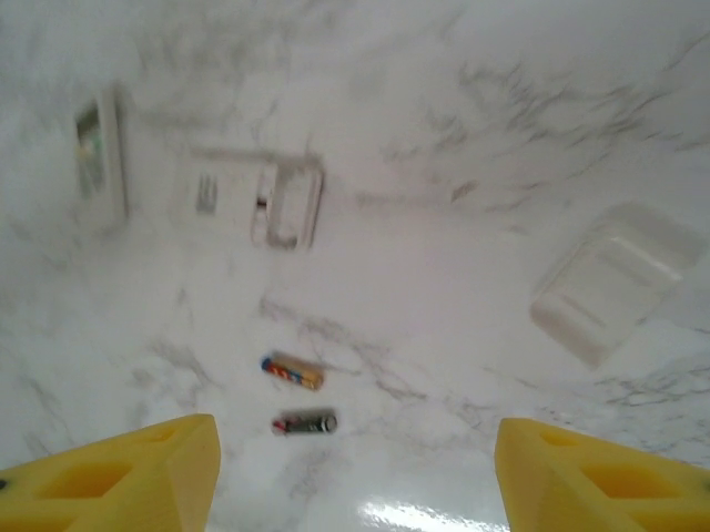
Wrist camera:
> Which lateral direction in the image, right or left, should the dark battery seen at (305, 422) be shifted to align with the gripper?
right
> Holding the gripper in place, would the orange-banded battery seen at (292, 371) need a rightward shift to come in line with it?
Yes
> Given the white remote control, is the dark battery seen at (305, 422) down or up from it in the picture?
down
